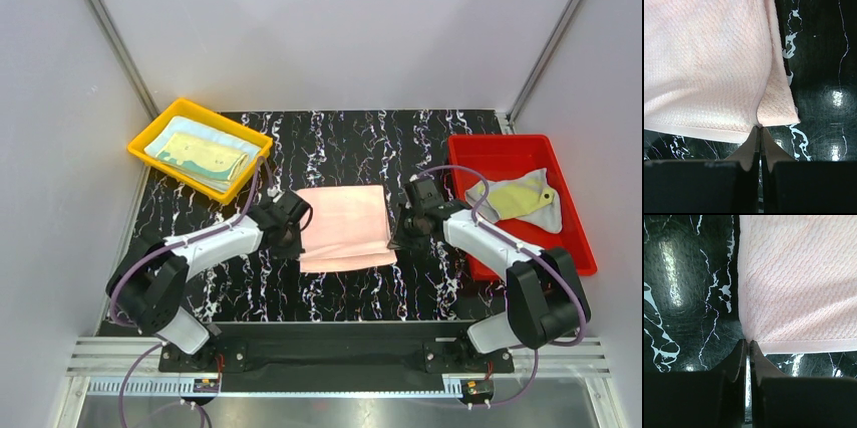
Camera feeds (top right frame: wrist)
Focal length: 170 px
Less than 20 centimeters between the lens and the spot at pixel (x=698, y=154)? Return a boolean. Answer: False
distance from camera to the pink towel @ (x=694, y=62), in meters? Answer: Approx. 0.199 meters
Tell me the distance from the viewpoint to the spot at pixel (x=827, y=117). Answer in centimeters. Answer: Approx. 17.0 centimeters
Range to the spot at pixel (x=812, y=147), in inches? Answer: Approx. 7.7 inches
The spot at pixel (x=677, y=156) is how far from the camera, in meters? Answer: Approx. 0.333 meters
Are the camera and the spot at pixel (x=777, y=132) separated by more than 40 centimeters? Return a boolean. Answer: False
